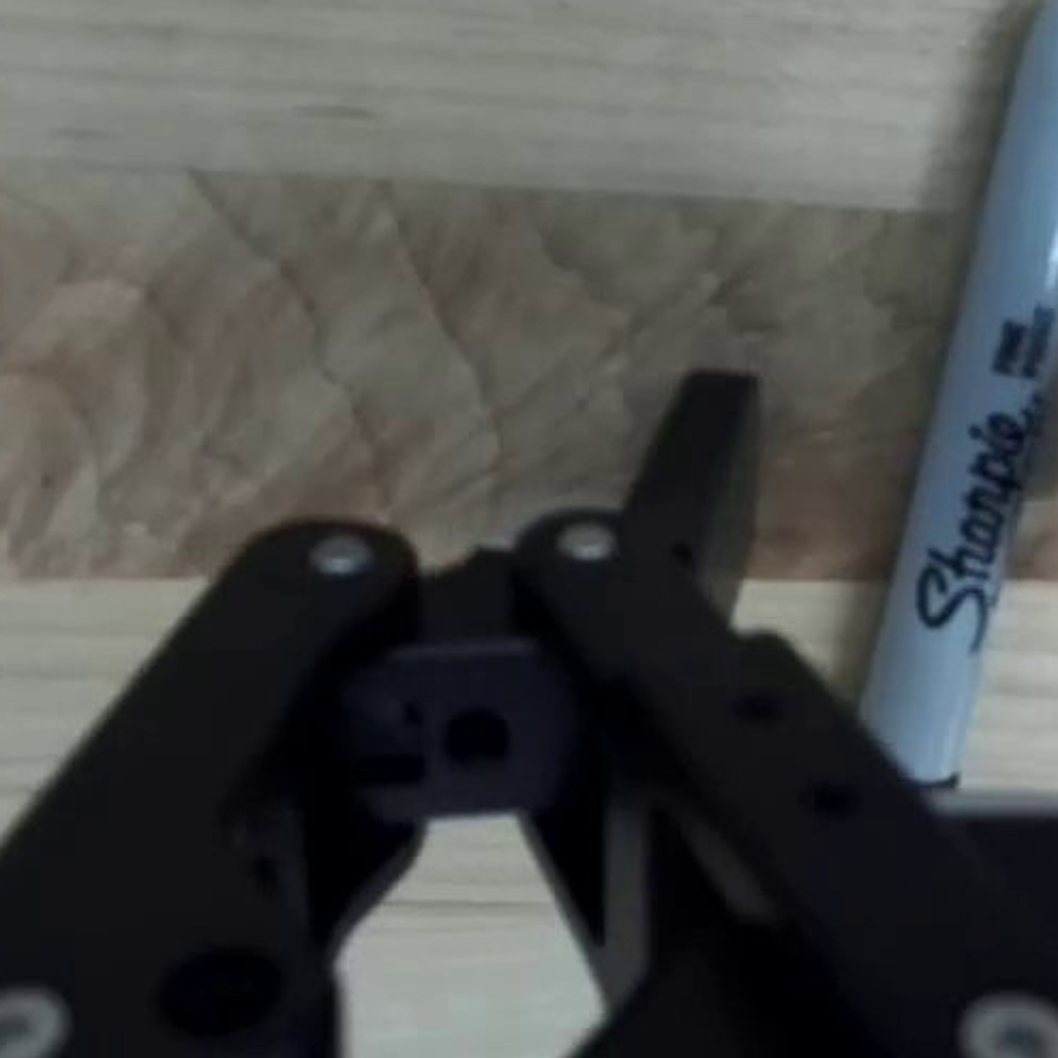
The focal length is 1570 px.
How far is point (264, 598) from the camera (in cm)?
11.5
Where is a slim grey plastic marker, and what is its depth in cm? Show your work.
Location: (999, 378)
Edge pixels: (942, 367), (1046, 392)
Apparent size = √((1046 - 942)² + (392 - 367)²) = 107 px
Actual size ≈ 1.1 cm
Distance = focal length × actual size / apparent size = 1570 × 1.1 / 107 = 16.1 cm
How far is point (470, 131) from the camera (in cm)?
15.4
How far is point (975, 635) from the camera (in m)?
0.171
